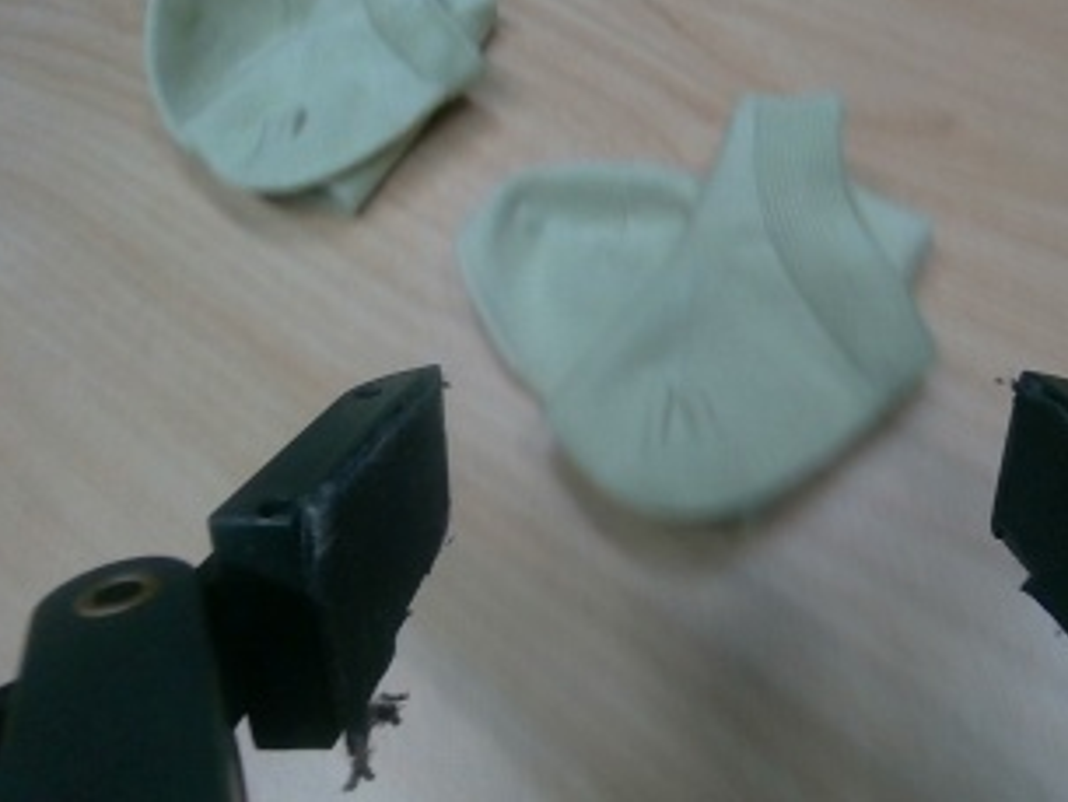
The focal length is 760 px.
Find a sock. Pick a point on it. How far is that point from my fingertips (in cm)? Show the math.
Where the fingertips would meet: at (706, 425), depth ≈ 11.2 cm
Sock: at (309, 57), depth ≈ 19.9 cm
Ahead = object depth - fingertip depth = 19.9 - 11.2 = 8.7 cm
Right of the fingertips ≈ -9.7 cm
Down from the fingertips ≈ -9.1 cm
Distance = √(ahead² + right² + down²) = √(8.7² + (-9.7)² + (-9.1)²) = 15.9 cm
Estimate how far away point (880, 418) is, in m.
0.155
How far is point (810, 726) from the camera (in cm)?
12.8
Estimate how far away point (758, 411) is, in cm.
15.7
